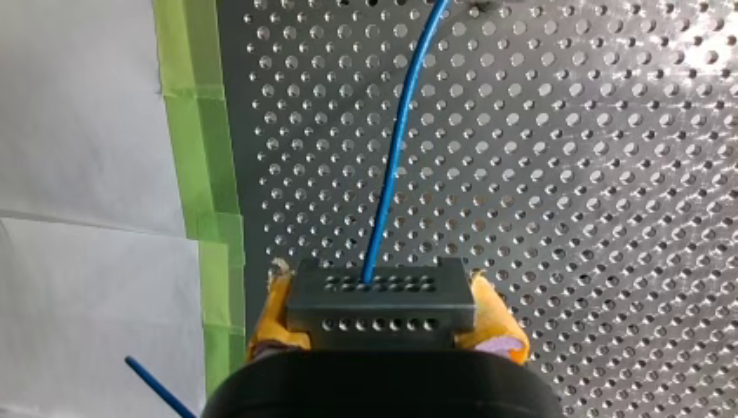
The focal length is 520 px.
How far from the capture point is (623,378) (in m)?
0.423

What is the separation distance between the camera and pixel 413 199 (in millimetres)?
403

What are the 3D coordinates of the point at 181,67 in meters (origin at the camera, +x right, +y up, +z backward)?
(-0.144, 0.119, -0.400)

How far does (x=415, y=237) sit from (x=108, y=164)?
26.3 centimetres

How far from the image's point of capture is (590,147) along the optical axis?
36.9cm

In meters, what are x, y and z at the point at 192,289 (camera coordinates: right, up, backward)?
(-0.160, -0.059, -0.469)

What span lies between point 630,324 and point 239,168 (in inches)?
13.02

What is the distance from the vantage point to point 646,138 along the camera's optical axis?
362 millimetres

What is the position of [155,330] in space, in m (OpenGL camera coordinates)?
(-0.203, -0.100, -0.496)

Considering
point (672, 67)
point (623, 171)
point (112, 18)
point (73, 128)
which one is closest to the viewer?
point (672, 67)

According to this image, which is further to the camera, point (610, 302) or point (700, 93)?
point (610, 302)

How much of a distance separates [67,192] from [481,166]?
14.03 inches

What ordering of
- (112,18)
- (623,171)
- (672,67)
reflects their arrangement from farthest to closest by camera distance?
(112,18)
(623,171)
(672,67)

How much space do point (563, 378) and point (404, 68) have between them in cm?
28.3

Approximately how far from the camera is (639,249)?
387 mm

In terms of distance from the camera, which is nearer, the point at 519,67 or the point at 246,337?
the point at 519,67

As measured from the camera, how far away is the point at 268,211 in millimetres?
428

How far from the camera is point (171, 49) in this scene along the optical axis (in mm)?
397

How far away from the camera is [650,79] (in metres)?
0.348

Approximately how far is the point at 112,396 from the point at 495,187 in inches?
17.38

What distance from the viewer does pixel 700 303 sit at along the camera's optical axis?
1.286ft

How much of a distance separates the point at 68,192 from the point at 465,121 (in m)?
0.347

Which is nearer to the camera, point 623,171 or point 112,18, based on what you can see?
point 623,171
